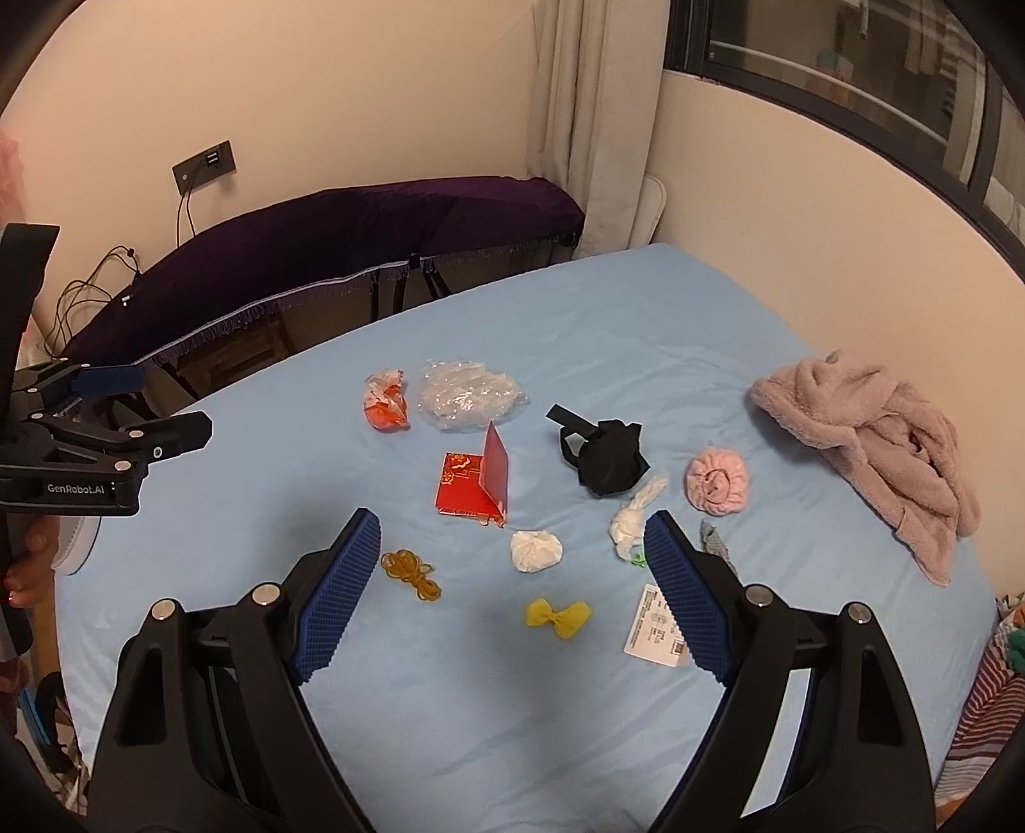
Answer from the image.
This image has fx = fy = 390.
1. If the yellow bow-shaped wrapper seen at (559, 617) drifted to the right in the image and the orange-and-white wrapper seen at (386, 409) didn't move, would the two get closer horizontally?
No.
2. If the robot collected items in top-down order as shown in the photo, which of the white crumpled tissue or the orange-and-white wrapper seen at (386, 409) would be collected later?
The white crumpled tissue.
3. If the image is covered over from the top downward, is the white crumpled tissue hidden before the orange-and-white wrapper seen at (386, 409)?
No.
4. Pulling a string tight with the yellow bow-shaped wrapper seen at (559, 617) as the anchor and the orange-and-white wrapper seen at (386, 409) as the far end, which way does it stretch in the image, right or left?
Left.
